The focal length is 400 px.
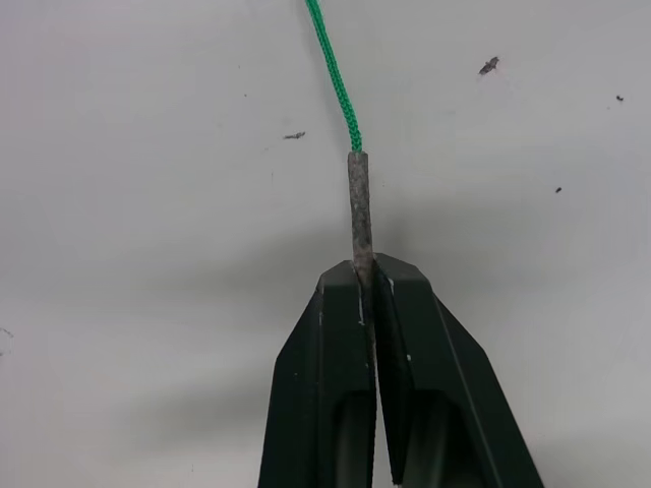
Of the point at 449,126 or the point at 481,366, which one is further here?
the point at 449,126

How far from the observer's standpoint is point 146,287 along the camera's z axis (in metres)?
0.108

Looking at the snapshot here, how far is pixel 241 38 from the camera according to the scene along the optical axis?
118 millimetres

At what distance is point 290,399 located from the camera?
62 mm

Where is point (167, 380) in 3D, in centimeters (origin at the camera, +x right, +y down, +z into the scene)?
(-4.2, 3.7, 10.5)

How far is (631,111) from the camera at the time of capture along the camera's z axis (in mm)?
119

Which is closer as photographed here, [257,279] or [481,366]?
[481,366]

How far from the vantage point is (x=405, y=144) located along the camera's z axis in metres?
0.114

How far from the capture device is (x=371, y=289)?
0.094 metres

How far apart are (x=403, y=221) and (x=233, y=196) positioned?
48mm

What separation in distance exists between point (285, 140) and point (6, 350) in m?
0.094

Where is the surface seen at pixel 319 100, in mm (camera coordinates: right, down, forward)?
(-2, -40, 115)

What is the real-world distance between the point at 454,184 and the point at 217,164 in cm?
6.7

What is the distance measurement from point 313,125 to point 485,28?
0.061 m

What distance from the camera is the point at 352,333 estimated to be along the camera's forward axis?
0.067 meters

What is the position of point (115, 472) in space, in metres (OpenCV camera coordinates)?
(-0.054, 0.060, 0.101)

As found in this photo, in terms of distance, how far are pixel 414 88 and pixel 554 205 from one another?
0.053 metres

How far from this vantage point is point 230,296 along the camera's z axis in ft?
0.354

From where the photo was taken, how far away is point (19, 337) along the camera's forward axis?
106mm

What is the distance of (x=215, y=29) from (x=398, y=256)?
0.086 m
